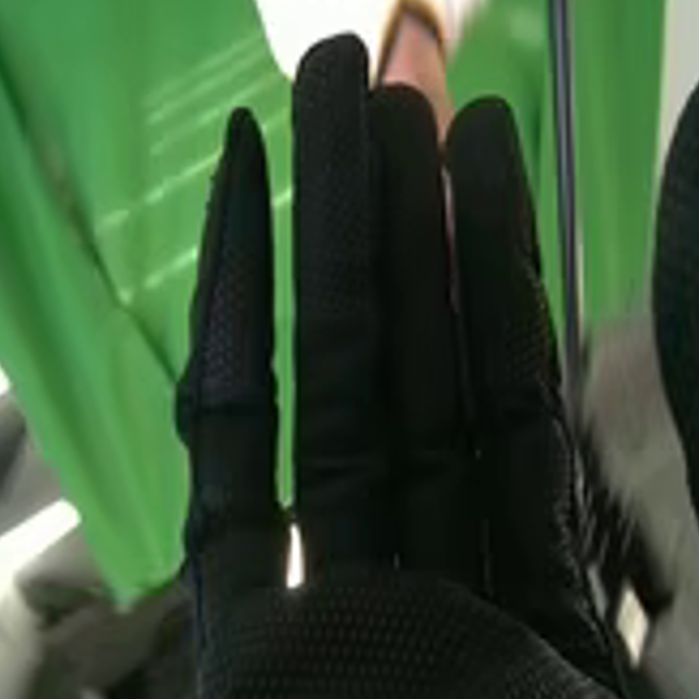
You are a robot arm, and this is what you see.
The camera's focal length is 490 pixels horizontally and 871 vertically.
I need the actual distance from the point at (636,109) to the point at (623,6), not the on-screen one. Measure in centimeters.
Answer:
Approx. 18.0 centimeters
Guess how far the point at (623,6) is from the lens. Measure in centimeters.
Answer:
Approx. 126.8 centimeters
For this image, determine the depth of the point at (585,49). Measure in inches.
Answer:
Approx. 50.6 inches
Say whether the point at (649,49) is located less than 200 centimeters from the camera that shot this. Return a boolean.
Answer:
True
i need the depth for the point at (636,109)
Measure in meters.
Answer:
Approx. 1.356 meters
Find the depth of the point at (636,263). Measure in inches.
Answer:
Approx. 59.3 inches
